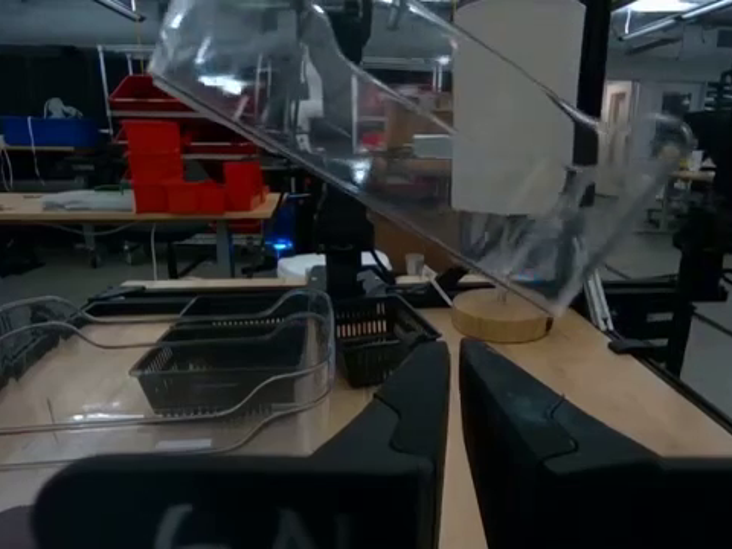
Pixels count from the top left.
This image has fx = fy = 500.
Query: Is it the case that the surface at (601, 328) lies farther from the camera than the surface at (40, 206)? (Y/N)
Result: N
Query: Straight-line distance, the surface at (450, 331) to the surface at (249, 305)? Measure in mm. Number only.
Result: 288
Query: Say the depth of the surface at (529, 48). Measure in mm. Number only.
Result: 594
